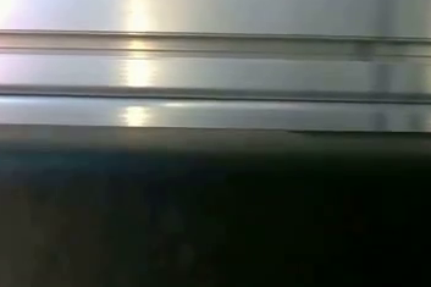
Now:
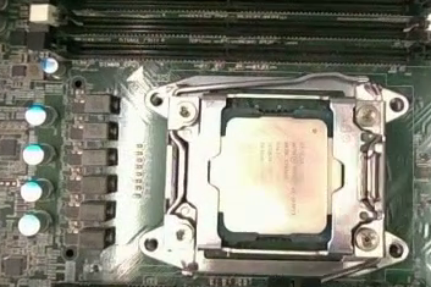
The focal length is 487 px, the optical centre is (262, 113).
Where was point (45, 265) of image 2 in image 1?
out of view
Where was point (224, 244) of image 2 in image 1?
out of view
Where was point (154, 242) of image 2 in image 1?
out of view
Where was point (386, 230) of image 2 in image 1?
out of view
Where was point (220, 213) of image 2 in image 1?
out of view
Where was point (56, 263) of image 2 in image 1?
out of view
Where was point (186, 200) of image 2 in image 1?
out of view
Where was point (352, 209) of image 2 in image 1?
out of view
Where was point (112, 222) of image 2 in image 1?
out of view
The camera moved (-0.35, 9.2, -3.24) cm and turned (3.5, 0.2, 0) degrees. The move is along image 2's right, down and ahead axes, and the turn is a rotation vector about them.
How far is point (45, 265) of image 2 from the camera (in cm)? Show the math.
Match in image 1: out of view, so can't triangulate
Depth ≈ 18.6 cm
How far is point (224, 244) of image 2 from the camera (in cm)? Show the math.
Match in image 1: out of view, so can't triangulate
Depth ≈ 18.3 cm
